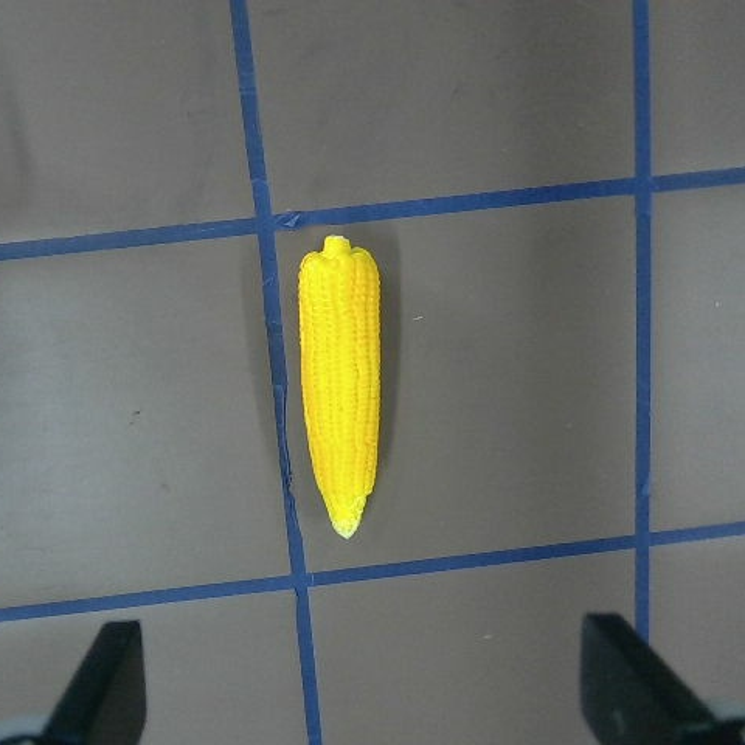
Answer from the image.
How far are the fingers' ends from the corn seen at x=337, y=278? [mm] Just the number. 270
